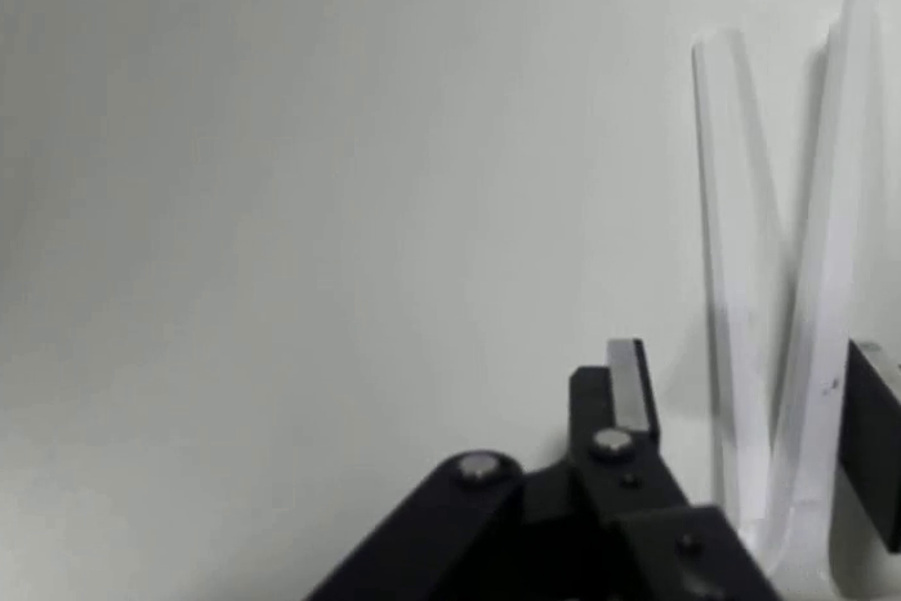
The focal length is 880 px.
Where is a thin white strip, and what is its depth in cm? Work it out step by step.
Location: (727, 106)
Opposite edges: (723, 32), (755, 544)
Span in the image = sqrt((755 - 723)^2 + (544 - 32)^2) = 513 px
Physical span: about 10.2 cm
Depth = focal length * physical span / span in the image = 880 * 10.2 / 513 = 17.5 cm
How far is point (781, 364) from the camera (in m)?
0.174
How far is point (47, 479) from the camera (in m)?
0.202
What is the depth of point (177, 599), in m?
0.196
